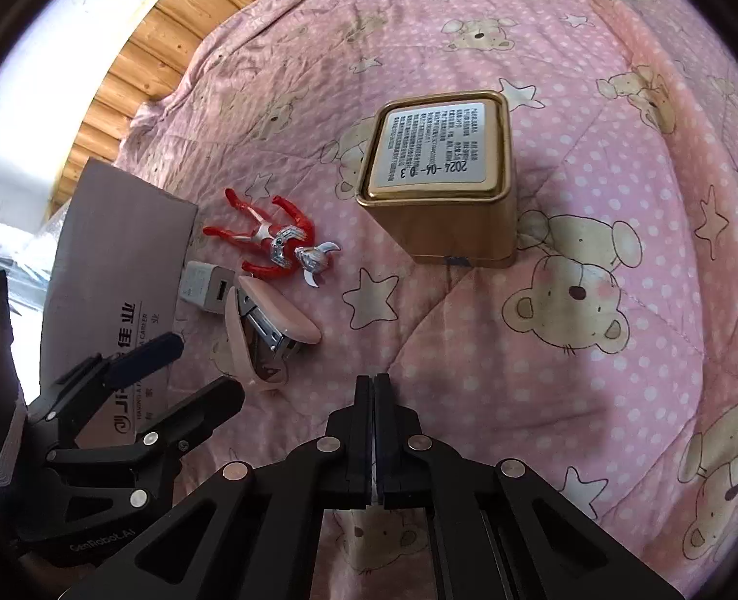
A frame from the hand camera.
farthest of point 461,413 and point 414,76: point 414,76
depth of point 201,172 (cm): 25.7
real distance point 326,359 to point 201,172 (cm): 25.6
